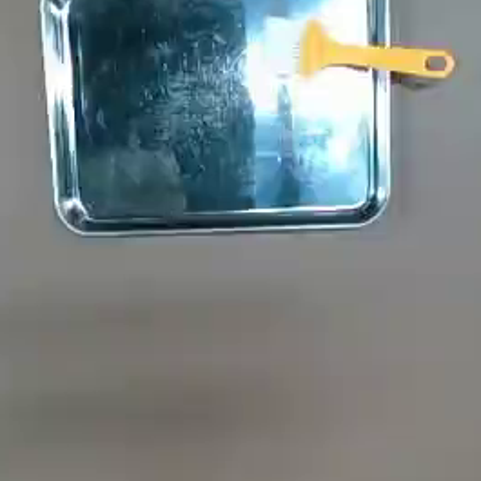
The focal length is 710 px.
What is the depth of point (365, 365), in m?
0.585
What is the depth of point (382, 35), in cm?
52.8
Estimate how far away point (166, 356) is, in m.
0.595
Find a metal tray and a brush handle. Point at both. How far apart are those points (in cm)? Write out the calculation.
Metal tray: at (187, 124), depth ≈ 56.3 cm
Brush handle: at (405, 60), depth ≈ 52.0 cm
Difference in the image plane ≈ 16.9 cm
Depth difference = 56.3 − 52.0 = 4.3 cm
Total distance = √(difference in the image plane² + depth difference²) = √(16.9² + 4.3²) = 17.4 cm
